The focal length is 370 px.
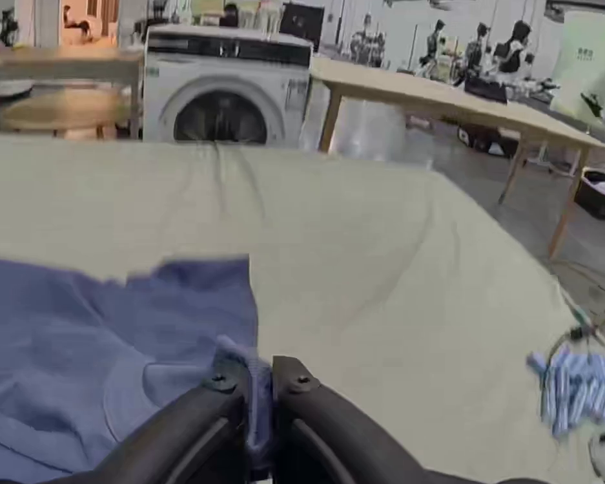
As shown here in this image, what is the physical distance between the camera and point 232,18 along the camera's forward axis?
4754 millimetres

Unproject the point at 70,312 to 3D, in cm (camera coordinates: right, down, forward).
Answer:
(-25.3, 8.5, 34.8)

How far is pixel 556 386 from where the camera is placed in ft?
1.302

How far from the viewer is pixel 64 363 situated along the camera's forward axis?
30.0 centimetres

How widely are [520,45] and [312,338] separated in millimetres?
4259

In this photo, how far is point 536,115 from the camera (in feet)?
5.647

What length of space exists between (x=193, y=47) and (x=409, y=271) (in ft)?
3.332

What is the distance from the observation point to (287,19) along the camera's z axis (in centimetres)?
669.4

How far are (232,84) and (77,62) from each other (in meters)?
0.633

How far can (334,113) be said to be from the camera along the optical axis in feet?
4.410

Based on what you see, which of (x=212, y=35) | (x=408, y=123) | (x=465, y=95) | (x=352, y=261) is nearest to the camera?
(x=352, y=261)

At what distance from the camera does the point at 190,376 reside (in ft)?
1.050

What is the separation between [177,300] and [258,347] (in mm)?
109

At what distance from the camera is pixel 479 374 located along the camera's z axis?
41.2cm

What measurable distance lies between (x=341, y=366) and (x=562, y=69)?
17.506ft

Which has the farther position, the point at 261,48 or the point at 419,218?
the point at 261,48

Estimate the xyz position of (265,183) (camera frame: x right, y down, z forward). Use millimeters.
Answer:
(-75, -120, 744)

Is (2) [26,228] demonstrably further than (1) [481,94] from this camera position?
No

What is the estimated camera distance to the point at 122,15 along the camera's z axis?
4.651m

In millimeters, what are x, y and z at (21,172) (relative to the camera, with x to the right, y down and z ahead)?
(-579, -133, 600)

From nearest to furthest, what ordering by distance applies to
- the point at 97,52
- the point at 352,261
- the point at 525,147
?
the point at 352,261
the point at 97,52
the point at 525,147

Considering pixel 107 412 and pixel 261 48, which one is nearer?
pixel 107 412

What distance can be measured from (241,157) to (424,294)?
1.742ft
